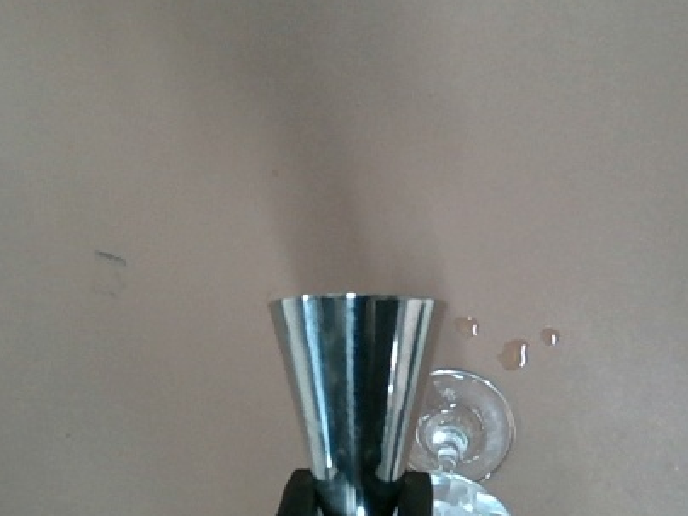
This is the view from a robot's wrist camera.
(1) Distance from camera: which is greater, the spot at <399, 174> or the polished steel jigger seen at <355, 382>?
[A] the polished steel jigger seen at <355, 382> [B] the spot at <399, 174>
Solution: B
(2) How far away from the viewer does the spot at <208, 341> sit?
[A] 39 centimeters [B] 270 centimeters [C] 74 centimeters [D] 142 centimeters
Solution: A
(3) Quick one: depth of the spot at <26, 470>?
[A] 24 centimeters [B] 43 centimeters
Solution: B
